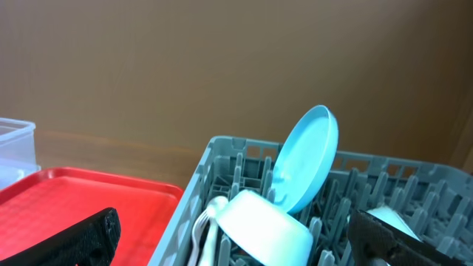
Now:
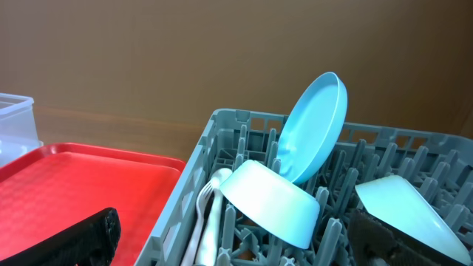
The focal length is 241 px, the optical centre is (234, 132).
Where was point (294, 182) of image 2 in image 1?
[288, 212]
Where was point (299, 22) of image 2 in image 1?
[293, 55]
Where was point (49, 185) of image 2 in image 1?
[44, 211]
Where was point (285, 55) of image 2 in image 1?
[280, 85]
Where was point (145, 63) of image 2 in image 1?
[146, 90]
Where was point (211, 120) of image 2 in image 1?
[207, 148]
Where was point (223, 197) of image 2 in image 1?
[219, 227]
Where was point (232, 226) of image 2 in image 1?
[227, 257]
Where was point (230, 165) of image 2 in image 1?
[226, 192]
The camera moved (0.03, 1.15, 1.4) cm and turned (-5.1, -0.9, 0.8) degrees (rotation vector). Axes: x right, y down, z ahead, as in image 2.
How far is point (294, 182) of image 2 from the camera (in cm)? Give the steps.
In image 1: (288, 212)
Lens distortion: small
With the camera's turn undone = (288, 212) rotated by (5.1, 0.9, -0.8) degrees = (292, 188)
Parallax in y = 188 - 182 = 6 px, too small to triangulate
Estimated depth ≈ 31.5 cm
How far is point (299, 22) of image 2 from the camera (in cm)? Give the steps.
In image 1: (293, 55)
Lens distortion: small
With the camera's turn undone = (293, 55) rotated by (5.1, 0.9, -0.8) degrees = (298, 29)
Parallax in y = 29 - 22 = 7 px, too small to triangulate
Estimated depth ≈ 51.7 cm
